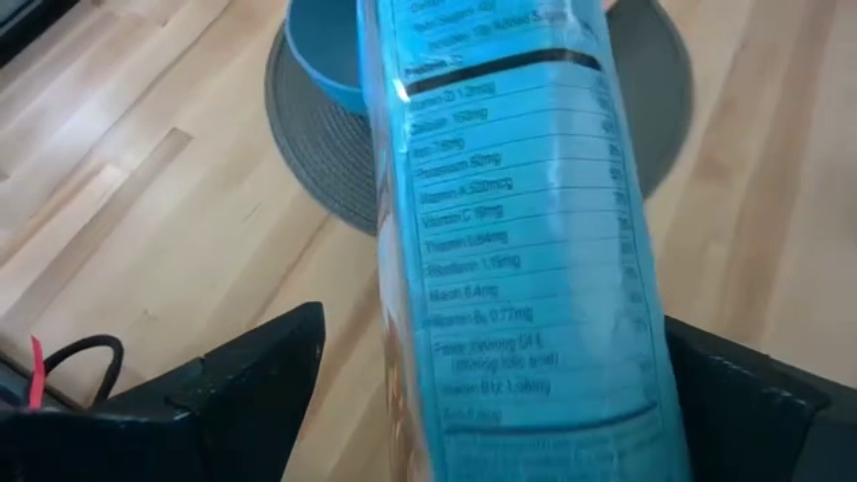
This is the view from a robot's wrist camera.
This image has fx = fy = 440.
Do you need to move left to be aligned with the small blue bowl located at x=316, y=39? yes
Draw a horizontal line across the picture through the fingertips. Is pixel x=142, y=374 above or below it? below
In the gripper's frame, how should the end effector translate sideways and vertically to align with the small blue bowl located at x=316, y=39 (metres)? left by 0.097 metres; up by 0.090 metres
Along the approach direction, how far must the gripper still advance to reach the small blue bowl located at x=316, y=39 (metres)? 0.255 metres
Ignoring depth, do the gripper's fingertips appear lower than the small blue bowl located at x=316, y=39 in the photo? yes
